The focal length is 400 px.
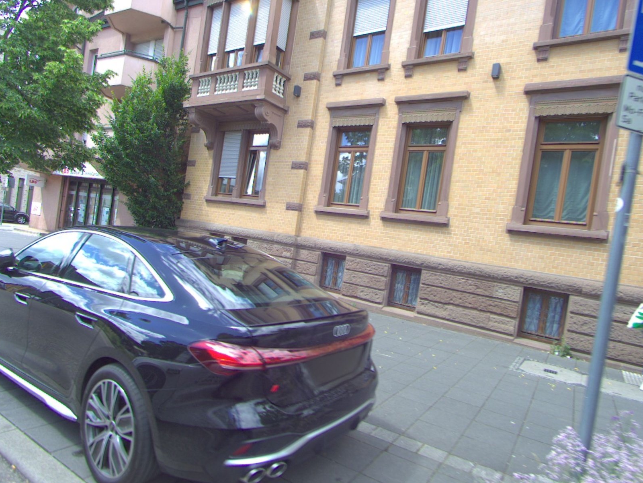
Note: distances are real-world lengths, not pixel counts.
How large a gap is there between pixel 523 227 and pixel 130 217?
15474 millimetres

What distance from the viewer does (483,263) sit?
7.94 m

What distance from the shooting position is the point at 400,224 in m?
9.00

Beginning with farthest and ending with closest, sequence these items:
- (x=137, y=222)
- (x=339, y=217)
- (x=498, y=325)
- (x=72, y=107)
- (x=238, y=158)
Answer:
(x=137, y=222)
(x=238, y=158)
(x=339, y=217)
(x=498, y=325)
(x=72, y=107)

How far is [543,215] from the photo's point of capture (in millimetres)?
7646

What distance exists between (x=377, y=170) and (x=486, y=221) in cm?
278

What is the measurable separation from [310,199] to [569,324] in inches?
252

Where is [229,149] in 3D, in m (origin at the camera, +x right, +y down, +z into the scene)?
(-2.90, -2.78, 12.57)

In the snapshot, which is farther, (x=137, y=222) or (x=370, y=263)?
(x=137, y=222)

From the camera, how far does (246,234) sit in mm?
11511

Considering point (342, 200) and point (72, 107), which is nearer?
point (72, 107)

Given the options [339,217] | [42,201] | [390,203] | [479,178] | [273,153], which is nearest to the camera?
[479,178]

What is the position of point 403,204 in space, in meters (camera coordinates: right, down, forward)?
(1.93, -0.84, 9.37)

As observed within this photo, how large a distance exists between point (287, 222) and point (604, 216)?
23.1 ft

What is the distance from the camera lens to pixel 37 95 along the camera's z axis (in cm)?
648

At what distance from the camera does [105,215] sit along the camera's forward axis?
18.7 meters

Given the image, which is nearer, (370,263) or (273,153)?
(370,263)

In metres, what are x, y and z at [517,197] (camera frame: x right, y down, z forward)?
(3.79, -0.82, 7.66)

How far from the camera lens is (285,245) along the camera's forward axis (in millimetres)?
10679

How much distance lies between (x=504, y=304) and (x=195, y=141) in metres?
10.6

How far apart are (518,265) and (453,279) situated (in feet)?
4.08

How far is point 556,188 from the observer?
7.62 m

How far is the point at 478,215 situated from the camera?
8.04m
